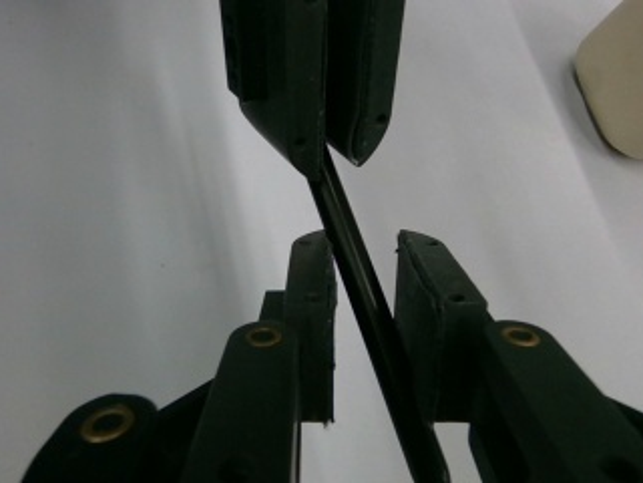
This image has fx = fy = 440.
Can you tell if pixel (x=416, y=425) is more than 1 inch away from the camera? Yes
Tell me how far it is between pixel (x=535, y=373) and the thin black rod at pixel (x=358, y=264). 1.5 inches
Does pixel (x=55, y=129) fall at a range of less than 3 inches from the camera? No
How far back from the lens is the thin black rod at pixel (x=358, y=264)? 3.6 inches
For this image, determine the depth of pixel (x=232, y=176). 7.0 inches
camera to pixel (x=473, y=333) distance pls 2.9 inches
